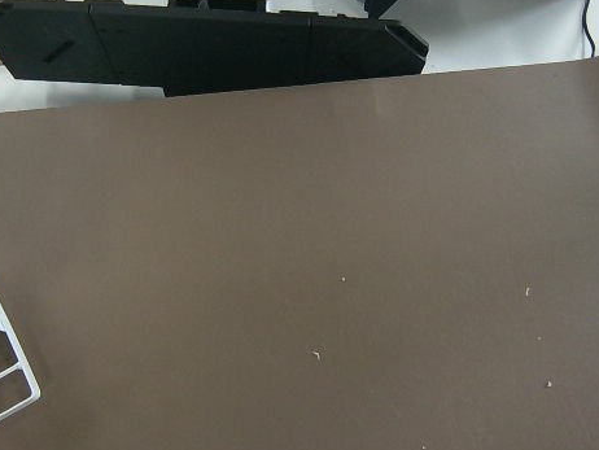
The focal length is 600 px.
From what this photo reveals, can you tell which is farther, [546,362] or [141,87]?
[141,87]

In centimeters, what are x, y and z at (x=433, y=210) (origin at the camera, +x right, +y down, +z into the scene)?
(11.1, -1.2, 50.5)

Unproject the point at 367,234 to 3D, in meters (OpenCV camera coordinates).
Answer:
(0.056, 0.007, 0.496)

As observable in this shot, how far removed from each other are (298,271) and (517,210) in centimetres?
19.1

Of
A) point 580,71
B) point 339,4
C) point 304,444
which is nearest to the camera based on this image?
point 304,444

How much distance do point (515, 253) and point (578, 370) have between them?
10.0cm

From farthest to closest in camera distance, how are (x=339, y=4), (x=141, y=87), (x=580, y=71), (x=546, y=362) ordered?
(x=339, y=4) → (x=141, y=87) → (x=580, y=71) → (x=546, y=362)

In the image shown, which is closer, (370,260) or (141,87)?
(370,260)

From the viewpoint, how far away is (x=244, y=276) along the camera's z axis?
1.572 feet

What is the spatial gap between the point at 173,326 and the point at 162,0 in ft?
1.28

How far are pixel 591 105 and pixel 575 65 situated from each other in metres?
0.04

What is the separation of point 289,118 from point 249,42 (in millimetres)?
74

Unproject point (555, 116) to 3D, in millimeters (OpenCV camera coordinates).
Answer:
(225, -96, 538)

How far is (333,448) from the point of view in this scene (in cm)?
44.6

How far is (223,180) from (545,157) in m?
0.28

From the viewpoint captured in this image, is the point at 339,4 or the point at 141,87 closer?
the point at 141,87

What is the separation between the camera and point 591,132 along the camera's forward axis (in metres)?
0.54

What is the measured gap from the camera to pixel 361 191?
50.7 centimetres

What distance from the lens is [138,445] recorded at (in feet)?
1.44

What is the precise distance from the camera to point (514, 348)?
1.561 ft

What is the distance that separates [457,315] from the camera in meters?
0.48

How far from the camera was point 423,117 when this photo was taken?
0.53 m

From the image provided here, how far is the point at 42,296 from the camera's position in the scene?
465 millimetres
